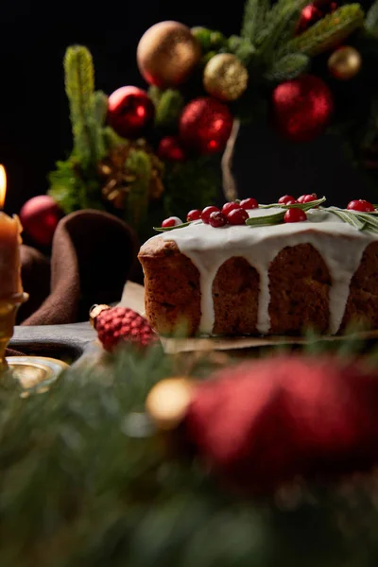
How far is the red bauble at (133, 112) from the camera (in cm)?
93.5
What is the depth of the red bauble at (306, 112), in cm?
91.6
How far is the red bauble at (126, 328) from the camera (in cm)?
61.7
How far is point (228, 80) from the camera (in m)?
0.90
